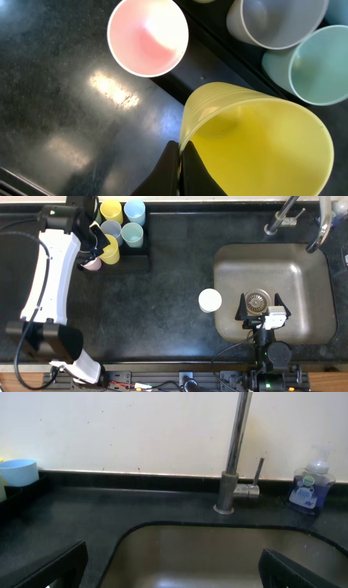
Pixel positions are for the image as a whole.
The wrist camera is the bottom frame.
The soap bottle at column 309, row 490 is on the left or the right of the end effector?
Right.
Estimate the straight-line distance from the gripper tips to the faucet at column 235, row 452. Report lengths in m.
Roughly 0.309 metres.
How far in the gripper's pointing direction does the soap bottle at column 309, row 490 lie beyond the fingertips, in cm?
Roughly 29.7 centimetres.
